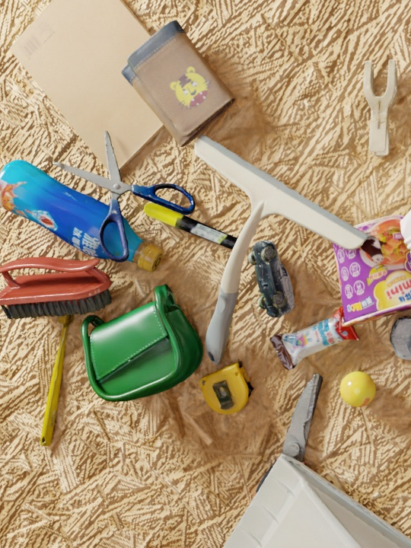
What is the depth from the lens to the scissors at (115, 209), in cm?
81.5
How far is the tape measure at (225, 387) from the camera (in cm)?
83.6
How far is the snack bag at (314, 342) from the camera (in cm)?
80.6
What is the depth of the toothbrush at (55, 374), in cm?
89.5
